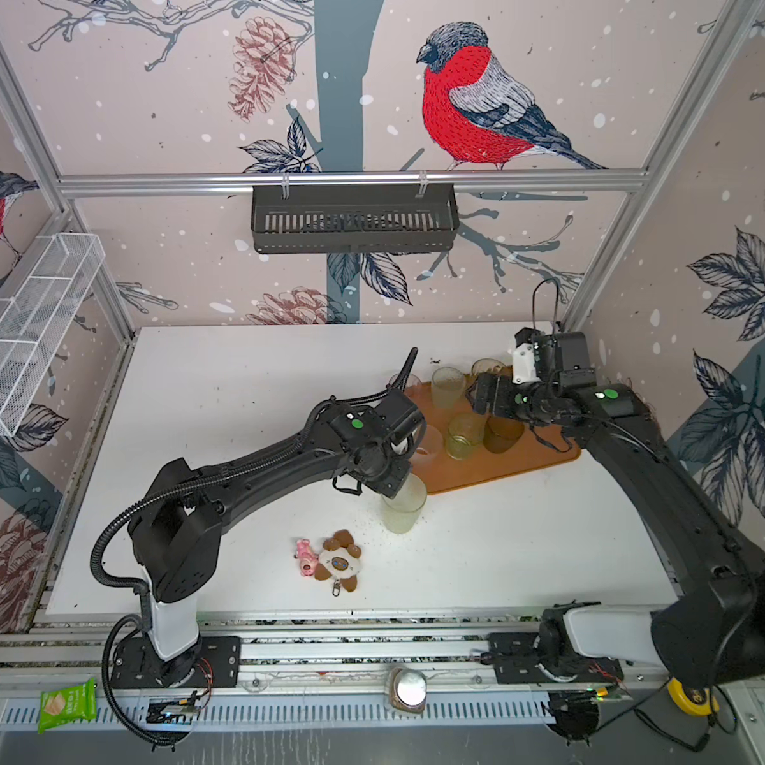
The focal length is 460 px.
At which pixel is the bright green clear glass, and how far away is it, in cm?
(465, 435), 99.9 cm
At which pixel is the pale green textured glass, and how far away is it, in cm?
(447, 383), 105.8 cm
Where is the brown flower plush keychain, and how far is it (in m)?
(339, 556), 0.822 m
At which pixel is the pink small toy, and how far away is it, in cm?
(308, 559), 81.4 cm
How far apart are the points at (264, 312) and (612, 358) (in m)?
0.870
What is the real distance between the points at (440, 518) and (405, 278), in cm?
58.4
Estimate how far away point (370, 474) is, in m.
0.686
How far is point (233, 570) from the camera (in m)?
0.871
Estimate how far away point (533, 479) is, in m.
0.950
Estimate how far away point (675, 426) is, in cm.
87.5
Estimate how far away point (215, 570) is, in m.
0.504
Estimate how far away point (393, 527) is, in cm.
87.2
